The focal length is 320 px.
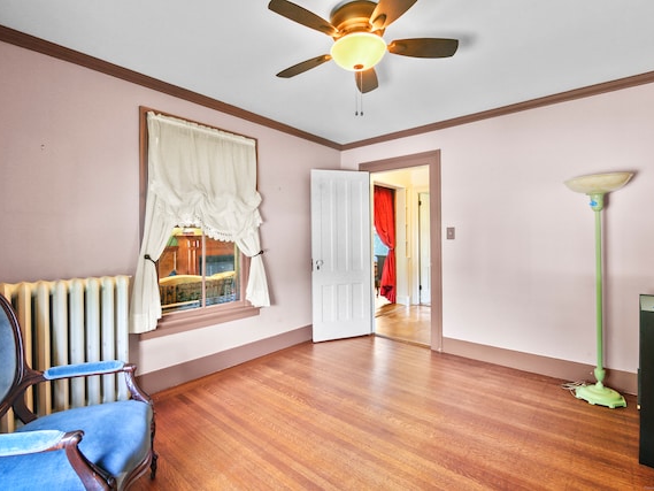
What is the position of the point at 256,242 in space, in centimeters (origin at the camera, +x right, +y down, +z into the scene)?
(-74, -4, 338)

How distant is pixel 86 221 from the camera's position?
226 centimetres

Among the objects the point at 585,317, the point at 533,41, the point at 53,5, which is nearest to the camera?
the point at 53,5

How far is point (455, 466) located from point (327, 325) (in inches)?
93.0

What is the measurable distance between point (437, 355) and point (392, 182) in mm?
3331

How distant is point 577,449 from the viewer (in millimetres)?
1992

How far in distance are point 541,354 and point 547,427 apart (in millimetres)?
1039

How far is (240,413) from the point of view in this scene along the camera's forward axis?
2358 mm

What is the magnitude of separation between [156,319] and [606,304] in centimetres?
374

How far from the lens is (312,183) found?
398 cm

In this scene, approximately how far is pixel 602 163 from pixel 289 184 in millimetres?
2969

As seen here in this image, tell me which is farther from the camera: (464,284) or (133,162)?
(464,284)

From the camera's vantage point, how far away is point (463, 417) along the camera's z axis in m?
2.34

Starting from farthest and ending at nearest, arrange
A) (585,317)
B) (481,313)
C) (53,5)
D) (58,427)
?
(481,313) → (585,317) → (53,5) → (58,427)

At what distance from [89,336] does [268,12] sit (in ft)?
7.47

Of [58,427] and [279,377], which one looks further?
[279,377]

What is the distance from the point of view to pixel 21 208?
199 centimetres

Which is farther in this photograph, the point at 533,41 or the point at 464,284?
the point at 464,284

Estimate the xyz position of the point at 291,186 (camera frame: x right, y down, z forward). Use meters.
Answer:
(-0.43, -0.70, 3.86)

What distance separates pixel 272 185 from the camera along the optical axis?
3636mm

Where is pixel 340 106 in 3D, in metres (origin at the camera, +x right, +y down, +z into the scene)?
(0.13, -1.38, 3.21)

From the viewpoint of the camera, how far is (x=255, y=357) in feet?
11.3

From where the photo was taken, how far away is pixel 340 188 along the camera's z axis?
4.16 m
